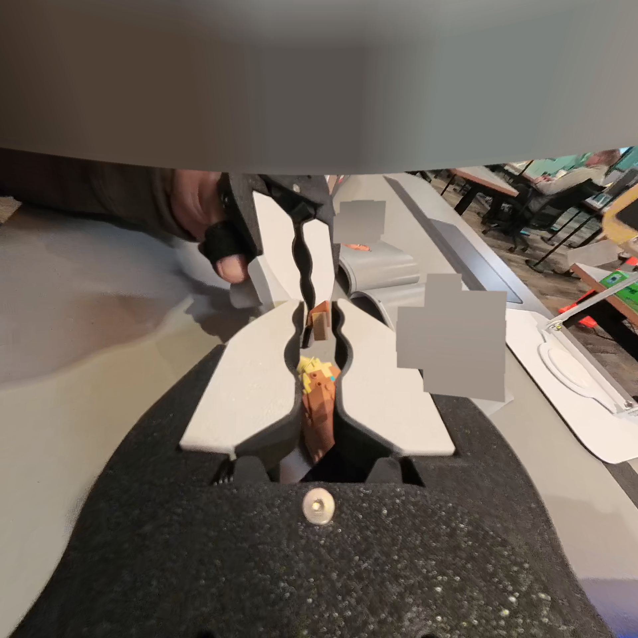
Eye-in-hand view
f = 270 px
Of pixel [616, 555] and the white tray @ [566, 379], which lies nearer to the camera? pixel [616, 555]
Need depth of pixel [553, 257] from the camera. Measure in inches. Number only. 151.6
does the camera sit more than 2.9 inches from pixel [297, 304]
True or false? true
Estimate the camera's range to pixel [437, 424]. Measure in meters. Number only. 0.070
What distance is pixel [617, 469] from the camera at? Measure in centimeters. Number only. 29.0
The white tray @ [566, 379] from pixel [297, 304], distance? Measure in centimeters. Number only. 42.0
